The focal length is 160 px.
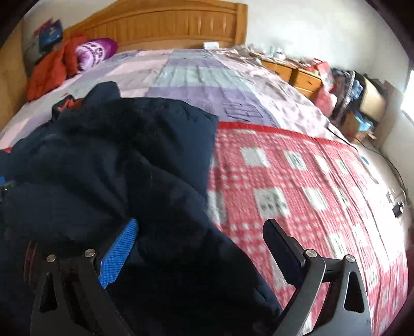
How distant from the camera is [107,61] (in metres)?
0.918

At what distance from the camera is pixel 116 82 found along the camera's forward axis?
0.480 meters

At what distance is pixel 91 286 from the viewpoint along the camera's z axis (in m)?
0.042

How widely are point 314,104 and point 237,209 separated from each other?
2.026 meters

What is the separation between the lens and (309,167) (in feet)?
0.763

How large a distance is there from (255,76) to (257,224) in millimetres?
709

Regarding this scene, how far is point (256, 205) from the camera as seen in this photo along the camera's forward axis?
17.7 centimetres

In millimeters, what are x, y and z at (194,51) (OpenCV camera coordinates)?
(-64, -1038, 1053)

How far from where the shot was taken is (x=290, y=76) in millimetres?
1212

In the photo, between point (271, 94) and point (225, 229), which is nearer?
point (225, 229)

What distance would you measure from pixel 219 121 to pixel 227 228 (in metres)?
0.205

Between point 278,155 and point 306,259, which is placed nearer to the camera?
point 306,259

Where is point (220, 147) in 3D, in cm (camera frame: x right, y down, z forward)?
(2.7, -4.2, 24.0)

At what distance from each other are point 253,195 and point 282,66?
1.585 metres

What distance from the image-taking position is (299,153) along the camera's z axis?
10.03 inches

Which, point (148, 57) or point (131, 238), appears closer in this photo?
point (131, 238)

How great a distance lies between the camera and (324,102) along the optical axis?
131.5cm
